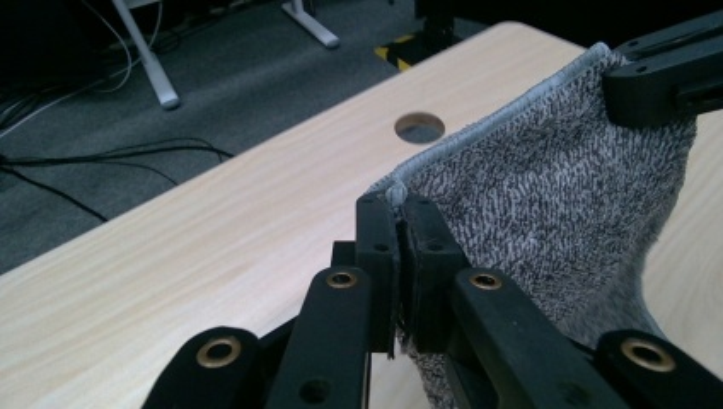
farther from lens, the point at column 515, row 116 or the point at column 9, row 145: point at column 9, row 145
viewer distance to the point at column 503, row 338 (cm): 6
d(the point at column 515, row 116, the point at column 48, row 360) (cm): 31
measured depth of the point at column 173, row 142 (cm): 136
the point at column 108, row 201 observed depth (cm): 119
the point at column 48, row 360 farther than the point at column 682, row 40 by (cm): 12
straight-line distance the point at column 9, row 145 to the point at column 173, row 142 (cm): 64
measured distance the point at column 503, row 338 to the point at column 682, row 40 (cm): 13
